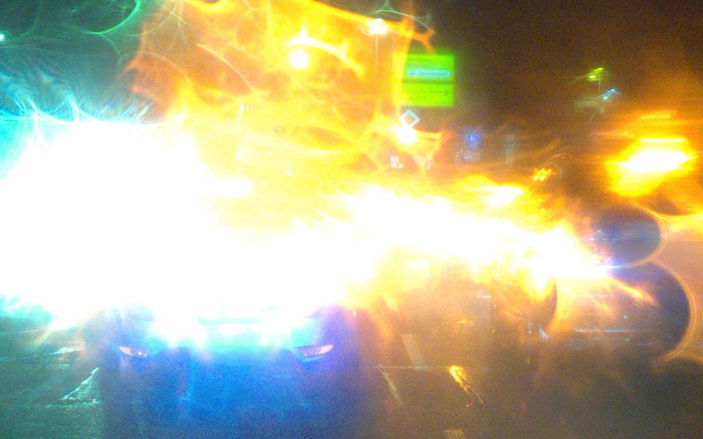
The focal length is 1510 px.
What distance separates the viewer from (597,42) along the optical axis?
54.1 metres

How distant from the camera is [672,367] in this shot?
35.2 feet

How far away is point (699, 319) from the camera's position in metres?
10.7

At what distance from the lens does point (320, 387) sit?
9.59 m

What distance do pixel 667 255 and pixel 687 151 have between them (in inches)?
29.5

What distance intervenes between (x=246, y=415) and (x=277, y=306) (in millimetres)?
714

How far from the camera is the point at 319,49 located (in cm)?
5541

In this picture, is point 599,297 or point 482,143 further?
point 482,143

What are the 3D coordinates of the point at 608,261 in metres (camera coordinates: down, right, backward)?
(0.29, 1.83, -10.80)

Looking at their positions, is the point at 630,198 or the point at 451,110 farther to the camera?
the point at 451,110

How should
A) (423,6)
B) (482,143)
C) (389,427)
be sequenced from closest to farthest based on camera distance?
(389,427), (482,143), (423,6)

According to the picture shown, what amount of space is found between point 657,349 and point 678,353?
143mm

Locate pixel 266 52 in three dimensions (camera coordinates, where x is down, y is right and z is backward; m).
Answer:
(-3.25, -1.65, -29.37)

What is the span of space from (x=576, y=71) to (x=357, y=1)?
8.41 m

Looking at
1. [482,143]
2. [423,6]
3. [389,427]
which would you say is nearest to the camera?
[389,427]

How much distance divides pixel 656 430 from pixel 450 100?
46.4 metres

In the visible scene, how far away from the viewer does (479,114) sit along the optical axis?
169 feet

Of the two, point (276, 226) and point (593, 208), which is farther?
point (593, 208)

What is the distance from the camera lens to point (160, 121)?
29243 millimetres

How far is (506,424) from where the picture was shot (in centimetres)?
968

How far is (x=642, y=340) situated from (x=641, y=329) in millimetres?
77

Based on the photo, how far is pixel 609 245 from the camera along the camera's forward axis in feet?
35.4

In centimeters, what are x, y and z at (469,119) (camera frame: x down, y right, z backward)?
(-367, 433, -5560)
